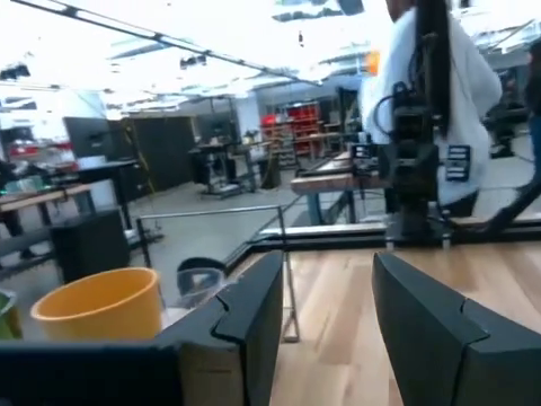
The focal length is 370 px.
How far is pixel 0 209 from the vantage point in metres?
3.291

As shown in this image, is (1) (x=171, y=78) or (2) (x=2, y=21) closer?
(2) (x=2, y=21)

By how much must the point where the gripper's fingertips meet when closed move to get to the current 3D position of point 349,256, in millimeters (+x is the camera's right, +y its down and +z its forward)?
(144, 90, 629)

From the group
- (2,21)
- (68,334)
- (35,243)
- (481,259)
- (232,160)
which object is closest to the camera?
(68,334)

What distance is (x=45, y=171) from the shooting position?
3758 millimetres

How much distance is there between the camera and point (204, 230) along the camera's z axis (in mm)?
4606

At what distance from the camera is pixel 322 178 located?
1875 millimetres

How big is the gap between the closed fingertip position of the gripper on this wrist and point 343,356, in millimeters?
363

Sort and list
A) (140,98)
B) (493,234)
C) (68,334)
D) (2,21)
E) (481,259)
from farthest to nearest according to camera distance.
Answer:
(140,98), (2,21), (493,234), (481,259), (68,334)

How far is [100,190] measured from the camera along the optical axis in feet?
13.856

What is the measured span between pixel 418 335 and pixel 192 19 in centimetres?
586.1

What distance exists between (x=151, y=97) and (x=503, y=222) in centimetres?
527.9

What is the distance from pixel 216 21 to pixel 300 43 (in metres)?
1.222

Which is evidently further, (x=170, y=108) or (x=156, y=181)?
(x=170, y=108)

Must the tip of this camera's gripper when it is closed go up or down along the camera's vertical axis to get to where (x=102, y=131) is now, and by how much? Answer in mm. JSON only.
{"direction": "up", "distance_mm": 837}

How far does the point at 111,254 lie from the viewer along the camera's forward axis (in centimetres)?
361.3

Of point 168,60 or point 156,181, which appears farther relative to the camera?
point 168,60

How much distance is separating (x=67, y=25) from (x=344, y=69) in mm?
3574

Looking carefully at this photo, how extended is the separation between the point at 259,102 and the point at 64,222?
126.20 inches

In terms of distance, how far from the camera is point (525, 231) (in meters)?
0.664

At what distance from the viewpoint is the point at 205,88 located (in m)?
5.522

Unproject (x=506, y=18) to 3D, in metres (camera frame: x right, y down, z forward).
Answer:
(3.123, -2.444, 4.559)

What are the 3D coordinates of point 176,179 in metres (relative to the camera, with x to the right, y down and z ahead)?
(-1.299, -0.322, 5.221)

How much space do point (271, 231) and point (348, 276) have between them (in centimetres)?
34.3

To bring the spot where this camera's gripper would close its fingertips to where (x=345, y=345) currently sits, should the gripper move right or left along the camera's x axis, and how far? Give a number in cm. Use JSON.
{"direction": "right", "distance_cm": 7.4}

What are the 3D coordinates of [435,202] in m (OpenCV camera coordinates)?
(0.338, -0.001, 0.720)

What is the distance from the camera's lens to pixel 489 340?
5.6cm
